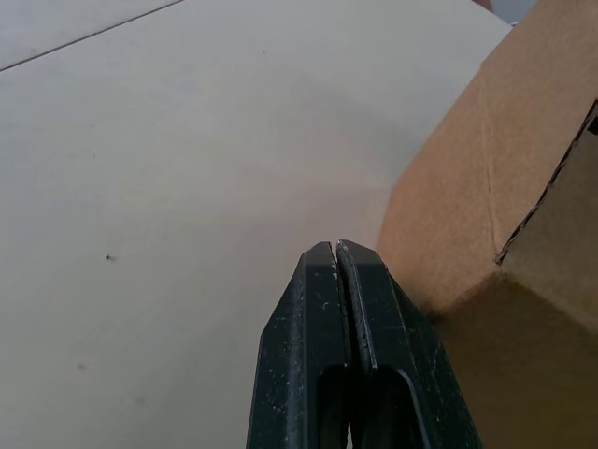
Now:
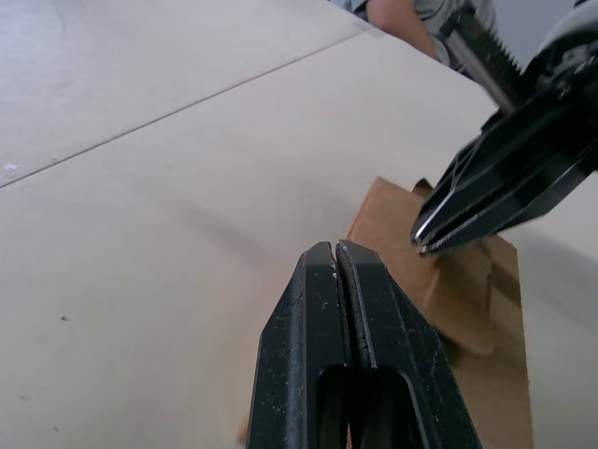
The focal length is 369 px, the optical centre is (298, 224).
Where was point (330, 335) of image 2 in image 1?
on the gripper
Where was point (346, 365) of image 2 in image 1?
on the gripper
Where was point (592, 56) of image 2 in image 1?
out of view
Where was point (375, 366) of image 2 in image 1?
on the gripper
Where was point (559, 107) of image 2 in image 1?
out of view
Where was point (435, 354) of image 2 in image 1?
on the gripper
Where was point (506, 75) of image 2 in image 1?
out of view
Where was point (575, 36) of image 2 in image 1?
out of view
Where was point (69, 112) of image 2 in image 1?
out of view
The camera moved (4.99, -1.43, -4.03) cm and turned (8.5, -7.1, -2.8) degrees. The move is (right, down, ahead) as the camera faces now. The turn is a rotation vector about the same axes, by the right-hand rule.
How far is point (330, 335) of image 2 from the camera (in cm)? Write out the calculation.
Same point in image 1: it moves with the camera, so can't triangulate
Estimated depth ≈ 6.0 cm
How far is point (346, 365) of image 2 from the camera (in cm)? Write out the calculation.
Same point in image 1: it moves with the camera, so can't triangulate
Estimated depth ≈ 5.7 cm
